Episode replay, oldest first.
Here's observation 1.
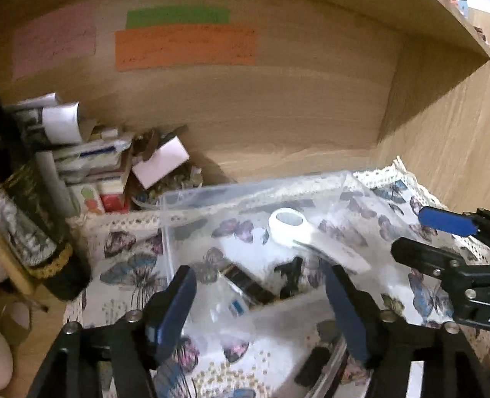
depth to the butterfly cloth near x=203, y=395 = 14 centimeters.
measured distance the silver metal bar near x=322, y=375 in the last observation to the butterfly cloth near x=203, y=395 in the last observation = 10 centimeters.
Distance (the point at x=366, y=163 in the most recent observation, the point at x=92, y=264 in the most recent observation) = 58 centimeters.
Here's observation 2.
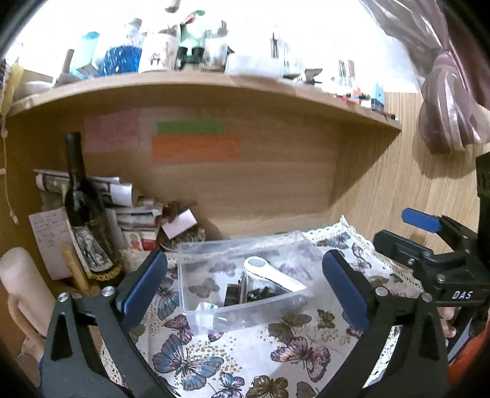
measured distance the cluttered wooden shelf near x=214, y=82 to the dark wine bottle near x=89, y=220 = 25 centimeters.
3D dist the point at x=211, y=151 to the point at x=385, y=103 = 45 centimeters.
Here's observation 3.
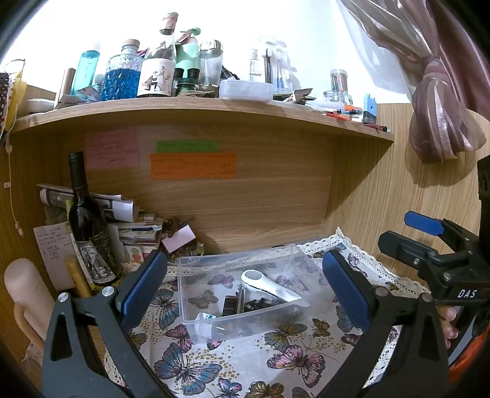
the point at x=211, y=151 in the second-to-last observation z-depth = 42 centimeters.
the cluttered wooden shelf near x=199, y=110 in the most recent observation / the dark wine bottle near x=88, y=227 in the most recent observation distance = 24 centimeters.
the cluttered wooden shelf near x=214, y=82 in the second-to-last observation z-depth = 18 centimeters.
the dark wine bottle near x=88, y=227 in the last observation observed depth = 21 centimeters.
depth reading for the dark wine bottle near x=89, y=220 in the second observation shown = 20 centimeters.
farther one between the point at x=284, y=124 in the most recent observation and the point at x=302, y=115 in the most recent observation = The point at x=284, y=124 in the most recent observation.
